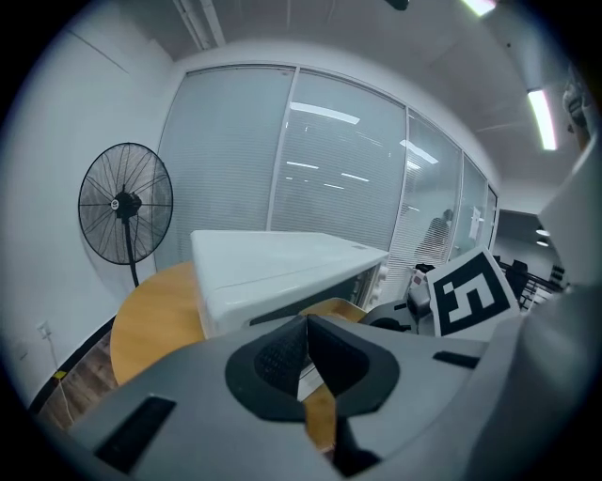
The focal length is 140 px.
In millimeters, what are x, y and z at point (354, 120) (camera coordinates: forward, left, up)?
(892, -410, 973)

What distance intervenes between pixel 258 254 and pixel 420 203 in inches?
61.55

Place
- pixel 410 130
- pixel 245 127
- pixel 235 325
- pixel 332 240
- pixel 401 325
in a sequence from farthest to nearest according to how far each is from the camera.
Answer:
pixel 410 130 > pixel 245 127 > pixel 332 240 > pixel 401 325 > pixel 235 325

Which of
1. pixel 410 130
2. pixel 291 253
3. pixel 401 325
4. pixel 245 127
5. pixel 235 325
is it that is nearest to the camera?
pixel 235 325

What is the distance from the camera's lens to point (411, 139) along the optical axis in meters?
0.963

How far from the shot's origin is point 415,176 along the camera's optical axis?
1.046m

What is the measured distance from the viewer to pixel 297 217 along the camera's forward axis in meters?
1.022

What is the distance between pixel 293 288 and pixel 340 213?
3.306 ft

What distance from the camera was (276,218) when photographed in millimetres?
1007

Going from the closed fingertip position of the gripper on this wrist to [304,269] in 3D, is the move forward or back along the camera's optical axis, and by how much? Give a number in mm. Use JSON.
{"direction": "forward", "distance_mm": 57}

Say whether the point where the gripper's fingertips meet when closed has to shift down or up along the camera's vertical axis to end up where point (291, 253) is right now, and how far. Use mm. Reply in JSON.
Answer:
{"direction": "up", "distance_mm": 35}

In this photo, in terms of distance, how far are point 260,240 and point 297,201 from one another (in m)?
0.779

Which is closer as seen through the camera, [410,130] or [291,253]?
[291,253]

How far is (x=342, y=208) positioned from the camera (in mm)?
1043

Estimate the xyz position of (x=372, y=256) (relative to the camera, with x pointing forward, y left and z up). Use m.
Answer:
(0.280, -0.147, -0.032)

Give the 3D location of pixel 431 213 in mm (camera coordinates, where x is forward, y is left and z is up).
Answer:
(1152, -1323, 292)

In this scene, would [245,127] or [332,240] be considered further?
[245,127]

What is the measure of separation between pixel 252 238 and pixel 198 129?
4.074 feet

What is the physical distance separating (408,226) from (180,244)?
6.657ft

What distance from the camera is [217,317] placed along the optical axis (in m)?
0.077

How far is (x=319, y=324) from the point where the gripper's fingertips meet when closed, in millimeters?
21

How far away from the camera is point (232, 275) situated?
0.396ft

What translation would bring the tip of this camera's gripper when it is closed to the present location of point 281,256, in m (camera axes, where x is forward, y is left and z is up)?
(0.091, 0.038, 0.033)

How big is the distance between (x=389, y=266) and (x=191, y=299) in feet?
4.794

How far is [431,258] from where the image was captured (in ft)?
4.193

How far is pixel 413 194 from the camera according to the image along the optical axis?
3.556 feet

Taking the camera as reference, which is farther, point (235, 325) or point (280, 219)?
point (280, 219)
